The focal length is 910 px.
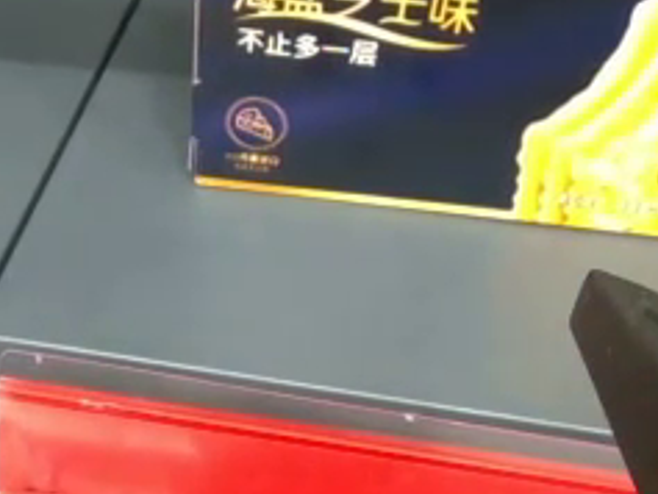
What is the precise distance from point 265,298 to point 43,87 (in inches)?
4.97

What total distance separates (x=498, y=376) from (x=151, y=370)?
0.086 metres

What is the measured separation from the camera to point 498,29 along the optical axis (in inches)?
9.87

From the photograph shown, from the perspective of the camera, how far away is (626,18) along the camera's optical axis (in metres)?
0.249

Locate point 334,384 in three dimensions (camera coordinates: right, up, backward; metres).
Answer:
(0.001, -0.034, -0.225)

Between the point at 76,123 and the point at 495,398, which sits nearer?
the point at 495,398

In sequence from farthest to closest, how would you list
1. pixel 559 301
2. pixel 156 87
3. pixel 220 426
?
pixel 156 87 → pixel 559 301 → pixel 220 426

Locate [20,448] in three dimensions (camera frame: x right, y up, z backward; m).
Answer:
(-0.078, -0.051, -0.220)

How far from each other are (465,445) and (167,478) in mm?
72

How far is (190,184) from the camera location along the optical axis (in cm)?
28.1

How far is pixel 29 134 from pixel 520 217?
15.7cm

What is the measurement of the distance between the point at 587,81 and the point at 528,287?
56mm

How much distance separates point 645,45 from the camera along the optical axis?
0.832 feet

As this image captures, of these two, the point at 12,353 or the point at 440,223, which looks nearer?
the point at 12,353

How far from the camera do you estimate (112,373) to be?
0.218 m

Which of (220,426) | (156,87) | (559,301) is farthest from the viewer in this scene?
(156,87)

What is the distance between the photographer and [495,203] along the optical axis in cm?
28.6

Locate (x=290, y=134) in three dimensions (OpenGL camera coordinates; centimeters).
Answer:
(-1.2, 3.3, -27.2)

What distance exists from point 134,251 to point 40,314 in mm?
36

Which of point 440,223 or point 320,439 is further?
point 440,223

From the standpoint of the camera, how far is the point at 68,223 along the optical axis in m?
0.259

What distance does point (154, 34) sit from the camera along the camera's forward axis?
1.144 feet

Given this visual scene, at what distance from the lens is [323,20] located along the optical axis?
0.815 feet
